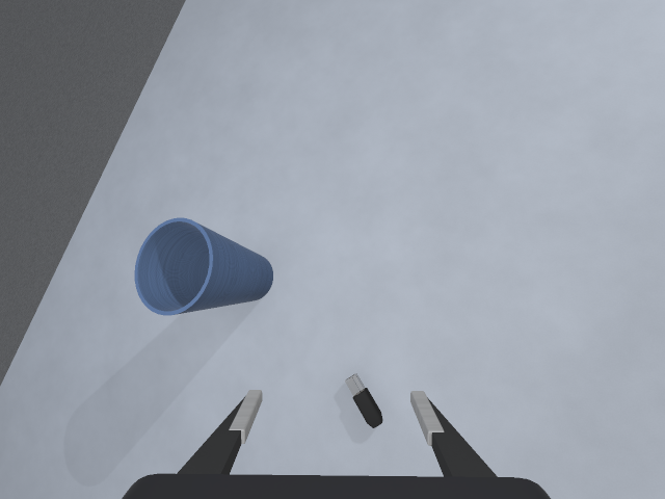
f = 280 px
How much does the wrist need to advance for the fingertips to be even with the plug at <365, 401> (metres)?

0.074 m

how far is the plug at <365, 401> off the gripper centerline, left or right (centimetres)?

right by 2.5 cm

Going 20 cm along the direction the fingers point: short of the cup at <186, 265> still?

no

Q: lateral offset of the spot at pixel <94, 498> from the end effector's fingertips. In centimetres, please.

left by 28.1 cm

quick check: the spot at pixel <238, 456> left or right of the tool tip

left

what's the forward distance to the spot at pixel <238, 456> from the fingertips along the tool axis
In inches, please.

4.1 in

